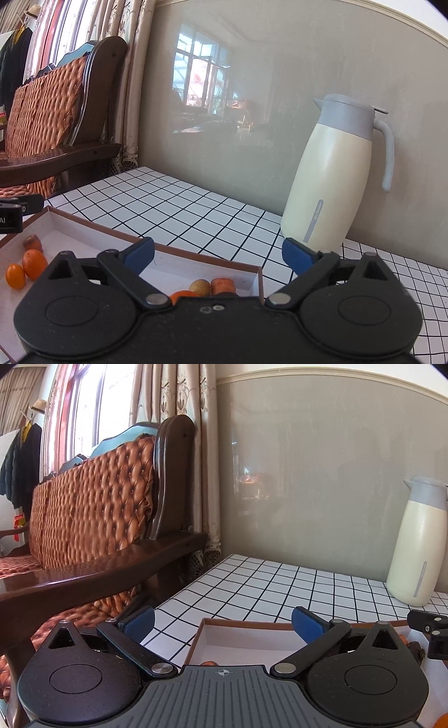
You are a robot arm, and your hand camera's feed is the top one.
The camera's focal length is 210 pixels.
Between the round tan fruit located at x=199, y=287 and the shallow box located at x=195, y=256, how far is it? A rough figure will do.
4 centimetres
Which is farther from the spot the photo was taken from, the cream jug located at x=336, y=178 or the orange stub located at x=222, y=285?
the cream jug
Is the round tan fruit located at x=199, y=287 or is pixel x=293, y=53 the farther one from the camera?
pixel x=293, y=53
